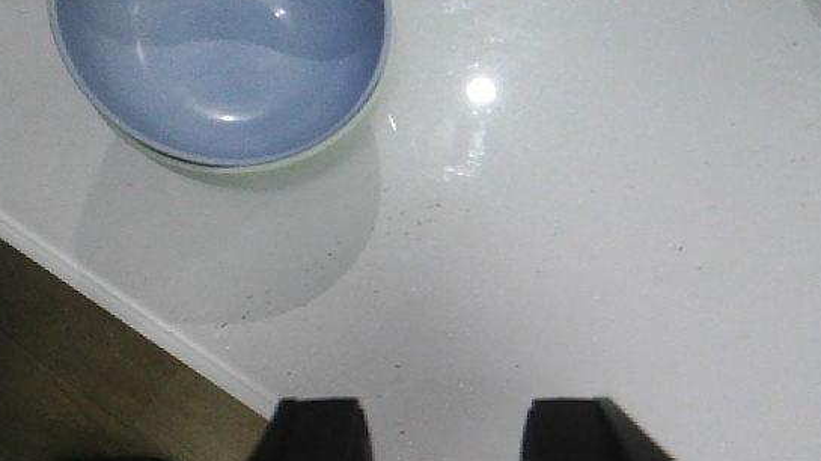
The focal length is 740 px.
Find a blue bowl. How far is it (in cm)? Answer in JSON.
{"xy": [225, 35], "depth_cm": 36.0}
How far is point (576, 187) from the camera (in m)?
0.367
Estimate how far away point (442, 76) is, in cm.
38.8
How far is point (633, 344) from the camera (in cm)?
34.1
